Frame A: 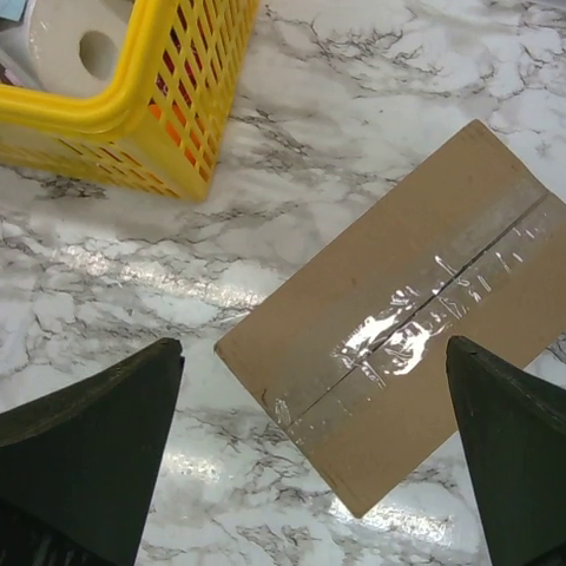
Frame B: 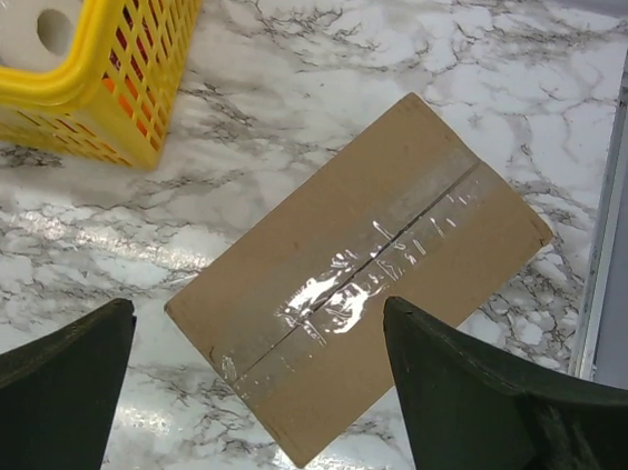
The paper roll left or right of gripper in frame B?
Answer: Left
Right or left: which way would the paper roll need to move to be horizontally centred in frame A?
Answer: Right
